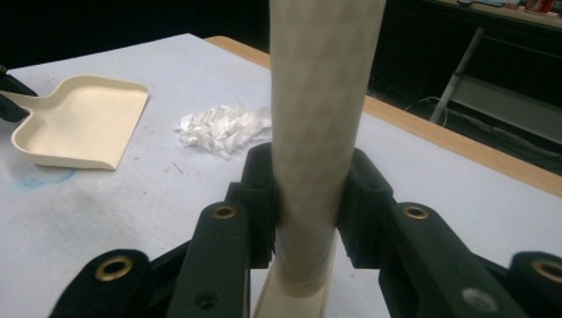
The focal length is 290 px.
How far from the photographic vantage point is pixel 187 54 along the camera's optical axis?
58.6cm

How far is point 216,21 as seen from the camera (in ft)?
4.458

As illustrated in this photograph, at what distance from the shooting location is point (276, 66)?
0.066 m

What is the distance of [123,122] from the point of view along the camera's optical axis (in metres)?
0.381

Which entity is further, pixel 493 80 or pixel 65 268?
pixel 493 80

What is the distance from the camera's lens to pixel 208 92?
1.558ft

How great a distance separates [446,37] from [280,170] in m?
1.769

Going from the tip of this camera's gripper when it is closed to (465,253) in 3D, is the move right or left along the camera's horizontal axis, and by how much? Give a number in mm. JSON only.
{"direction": "right", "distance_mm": 28}

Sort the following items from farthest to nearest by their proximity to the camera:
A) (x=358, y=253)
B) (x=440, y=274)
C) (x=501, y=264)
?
(x=501, y=264) → (x=358, y=253) → (x=440, y=274)

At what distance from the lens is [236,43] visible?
71.9 centimetres

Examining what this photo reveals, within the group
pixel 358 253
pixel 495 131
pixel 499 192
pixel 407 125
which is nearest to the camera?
pixel 358 253

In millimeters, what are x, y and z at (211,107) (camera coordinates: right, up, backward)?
(-105, 77, -437)

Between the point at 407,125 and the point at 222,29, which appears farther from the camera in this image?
the point at 222,29

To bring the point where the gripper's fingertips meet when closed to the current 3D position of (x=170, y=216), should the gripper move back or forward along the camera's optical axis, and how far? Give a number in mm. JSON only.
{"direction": "forward", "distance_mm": 165}

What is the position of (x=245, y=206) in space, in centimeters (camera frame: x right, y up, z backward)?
(-0.9, -1.3, -7.7)

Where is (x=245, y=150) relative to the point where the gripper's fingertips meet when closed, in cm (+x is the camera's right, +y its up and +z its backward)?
(-5.3, 1.7, -25.5)

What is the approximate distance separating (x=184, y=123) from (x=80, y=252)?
0.203 meters

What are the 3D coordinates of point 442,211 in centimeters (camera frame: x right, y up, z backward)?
(17.9, -5.8, -31.7)

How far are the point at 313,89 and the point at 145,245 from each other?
244 mm

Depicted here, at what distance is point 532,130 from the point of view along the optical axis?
137.6 centimetres

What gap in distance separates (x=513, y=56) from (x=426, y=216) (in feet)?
5.497

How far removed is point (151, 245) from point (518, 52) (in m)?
1.668

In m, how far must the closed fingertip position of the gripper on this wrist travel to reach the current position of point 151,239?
0.201

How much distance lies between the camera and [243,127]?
1.317 ft

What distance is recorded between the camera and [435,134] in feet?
1.542

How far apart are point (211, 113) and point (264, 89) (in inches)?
4.95

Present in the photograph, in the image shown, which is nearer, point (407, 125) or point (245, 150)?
point (245, 150)
